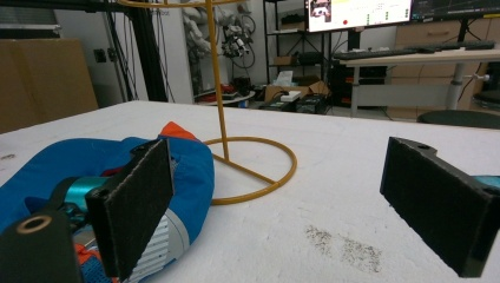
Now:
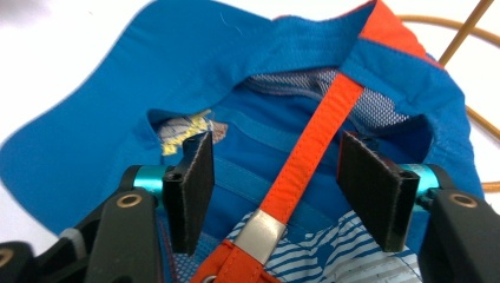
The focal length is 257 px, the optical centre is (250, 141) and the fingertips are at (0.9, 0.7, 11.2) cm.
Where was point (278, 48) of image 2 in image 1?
[124, 151]
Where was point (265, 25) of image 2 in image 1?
[117, 144]
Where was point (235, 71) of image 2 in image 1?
[97, 169]
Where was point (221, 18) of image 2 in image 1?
[92, 146]
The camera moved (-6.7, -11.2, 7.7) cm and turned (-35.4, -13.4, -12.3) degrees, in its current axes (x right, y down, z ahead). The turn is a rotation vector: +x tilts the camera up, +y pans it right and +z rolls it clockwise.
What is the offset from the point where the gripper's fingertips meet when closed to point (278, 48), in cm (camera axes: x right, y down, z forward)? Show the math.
Same point in image 1: (124, 151)
Lens distortion: small
Without the rotation = (124, 151) rotated by (35.4, 13.4, 12.3) degrees = (194, -46)
Disparity in y = -46 − 48 = -94 px
Pixels from centre = -46 − 141 = -187 px
Depth = (focal length × move down − pixels from centre × move ahead) ÷ disparity = (257 × (-11.2) − (-187) × 7.7) ÷ (-94) = (-2878.4 − (-1439.9)) ÷ (-94) = -1438.5 ÷ (-94) = 15.3 cm
Right of the camera = (x − centre x) × depth ÷ focal length = (278 − 250) × 15.3 ÷ 257 = 1.7 cm
Down from the camera = (y − centre y) × depth ÷ focal length = (48 − 141) × 15.3 ÷ 257 = -5.5 cm
Offset = (right, down, depth) − fingertips = (1.7, -5.5, 15.3) − (0.9, 0.7, 11.2) = (0.8, -6.2, 4.1) cm
Would closing now pinch that exact spot? no
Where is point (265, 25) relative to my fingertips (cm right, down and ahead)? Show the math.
Same point in image 1: (117, 144)
Lens distortion: small
Without the rotation = (117, 144) rotated by (35.4, 13.4, 12.3) degrees = (187, -57)
Disparity in y = -57 − 25 = -82 px
Pixels from centre = -57 − 141 = -198 px
Depth = (focal length × move down − pixels from centre × move ahead) ÷ disparity = (257 × (-11.2) − (-198) × 7.7) ÷ (-82) = (-2878.4 − (-1524.6)) ÷ (-82) = -1353.8 ÷ (-82) = 16.5 cm
Right of the camera = (x − centre x) × depth ÷ focal length = (265 − 250) × 16.5 ÷ 257 = 1.0 cm
Down from the camera = (y − centre y) × depth ÷ focal length = (25 − 141) × 16.5 ÷ 257 = -7.4 cm
Offset = (right, down, depth) − fingertips = (1.0, -7.4, 16.5) − (0.9, 0.7, 11.2) = (0.1, -8.1, 5.3) cm
Would closing now pinch that exact spot? no
